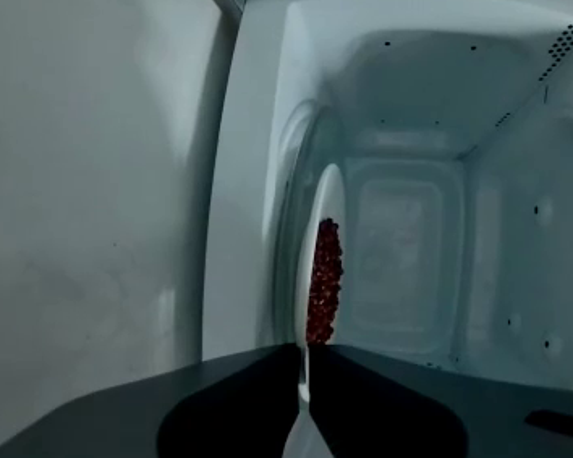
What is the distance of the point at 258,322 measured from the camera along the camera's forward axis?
10.7cm

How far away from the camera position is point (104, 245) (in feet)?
0.255

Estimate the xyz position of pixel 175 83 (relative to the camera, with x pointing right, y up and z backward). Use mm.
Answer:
(-52, 66, -98)

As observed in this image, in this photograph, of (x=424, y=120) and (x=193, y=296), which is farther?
(x=424, y=120)

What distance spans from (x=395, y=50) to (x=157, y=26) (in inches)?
5.81

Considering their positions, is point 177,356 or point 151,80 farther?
point 177,356

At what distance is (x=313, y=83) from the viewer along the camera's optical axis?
14.6 cm

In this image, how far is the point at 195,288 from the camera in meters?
0.123

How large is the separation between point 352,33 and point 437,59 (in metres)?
0.070

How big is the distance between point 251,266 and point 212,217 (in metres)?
0.030

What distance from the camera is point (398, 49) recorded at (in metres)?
0.135

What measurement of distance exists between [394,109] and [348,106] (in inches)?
2.02

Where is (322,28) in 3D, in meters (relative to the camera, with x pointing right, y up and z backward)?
(0.020, 0.121, -0.121)

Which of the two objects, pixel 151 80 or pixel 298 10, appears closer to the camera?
pixel 151 80

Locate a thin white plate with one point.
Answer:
[329,196]

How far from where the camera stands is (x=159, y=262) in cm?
10.2

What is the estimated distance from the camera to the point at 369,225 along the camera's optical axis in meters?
0.341

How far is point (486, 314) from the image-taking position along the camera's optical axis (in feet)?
0.737
